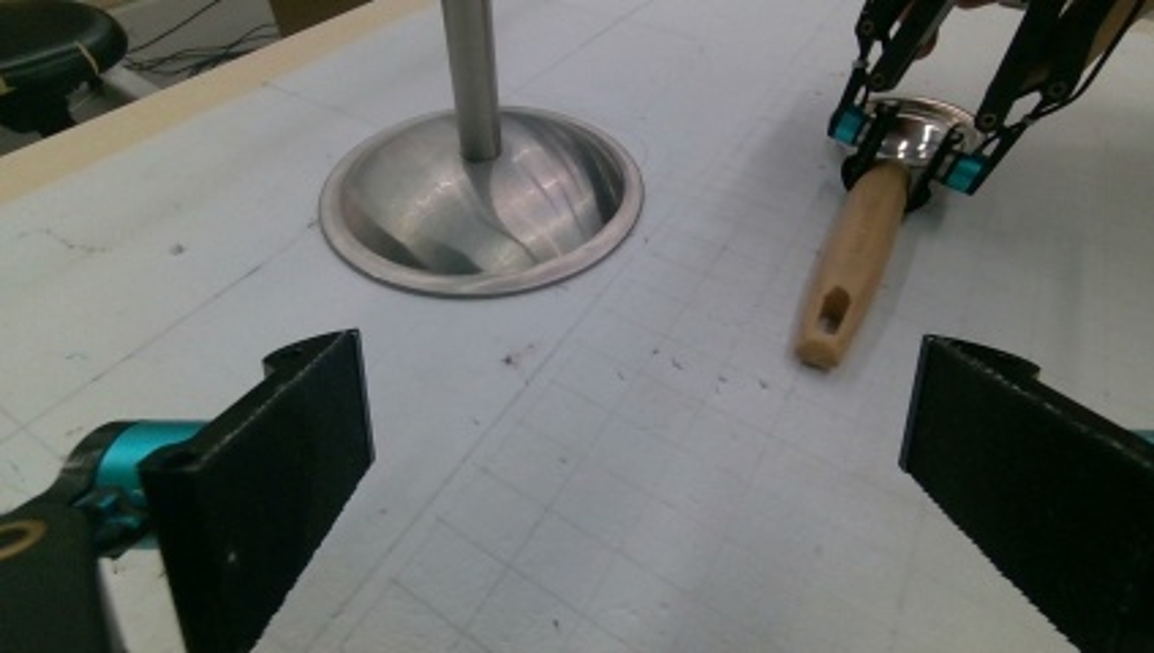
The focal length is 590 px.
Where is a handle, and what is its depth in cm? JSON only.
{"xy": [853, 268], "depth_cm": 23.1}
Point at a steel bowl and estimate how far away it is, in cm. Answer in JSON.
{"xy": [915, 131], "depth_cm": 27.6}
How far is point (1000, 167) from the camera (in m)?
0.314
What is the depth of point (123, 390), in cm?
19.9
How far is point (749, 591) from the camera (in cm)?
16.0
